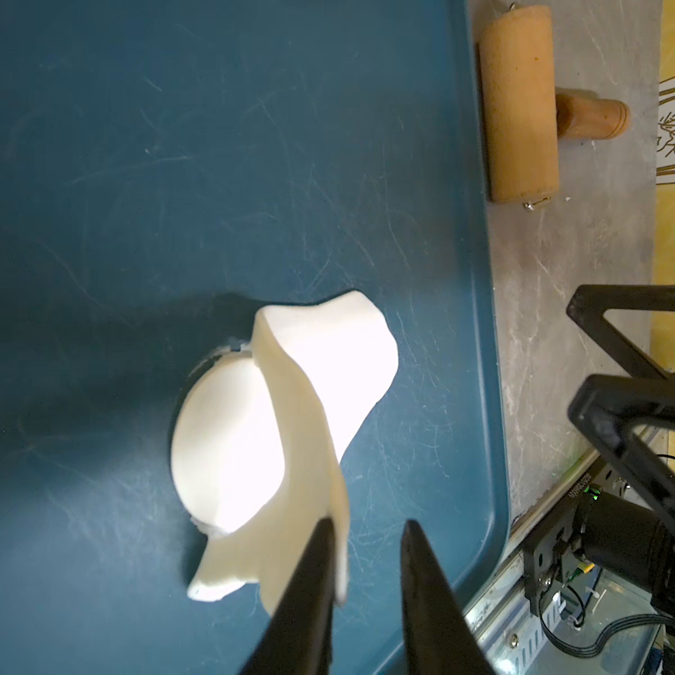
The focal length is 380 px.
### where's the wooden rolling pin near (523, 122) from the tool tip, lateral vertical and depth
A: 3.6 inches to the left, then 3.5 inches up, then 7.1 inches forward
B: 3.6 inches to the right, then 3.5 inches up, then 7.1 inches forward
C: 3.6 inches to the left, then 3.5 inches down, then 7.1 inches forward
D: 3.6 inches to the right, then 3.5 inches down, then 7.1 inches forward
B

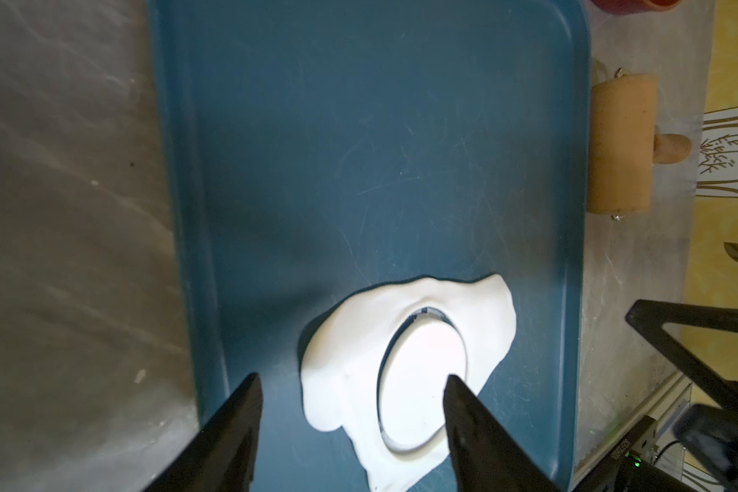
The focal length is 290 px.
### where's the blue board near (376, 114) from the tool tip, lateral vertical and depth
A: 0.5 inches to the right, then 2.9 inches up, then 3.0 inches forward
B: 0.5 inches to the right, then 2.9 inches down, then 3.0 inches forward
A

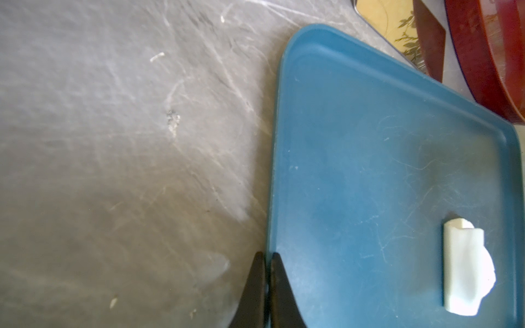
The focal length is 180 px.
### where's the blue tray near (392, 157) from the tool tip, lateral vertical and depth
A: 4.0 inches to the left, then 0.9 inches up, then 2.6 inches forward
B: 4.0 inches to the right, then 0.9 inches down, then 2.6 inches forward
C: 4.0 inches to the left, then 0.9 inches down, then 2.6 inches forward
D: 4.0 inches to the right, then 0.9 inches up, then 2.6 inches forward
D

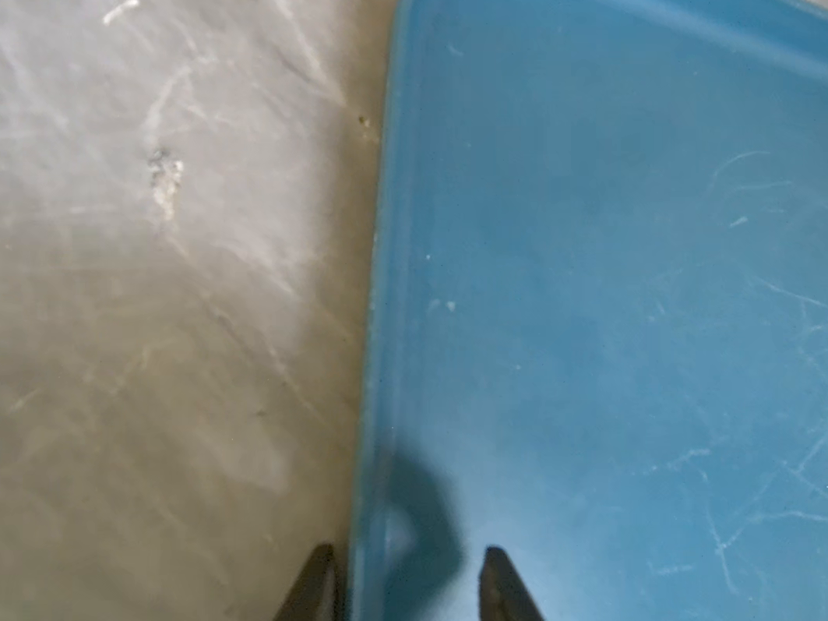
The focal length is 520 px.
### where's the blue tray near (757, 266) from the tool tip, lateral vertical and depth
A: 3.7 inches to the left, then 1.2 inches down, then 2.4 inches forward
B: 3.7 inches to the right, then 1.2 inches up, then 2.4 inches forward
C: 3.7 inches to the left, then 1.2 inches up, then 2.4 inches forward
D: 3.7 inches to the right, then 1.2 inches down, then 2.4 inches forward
B

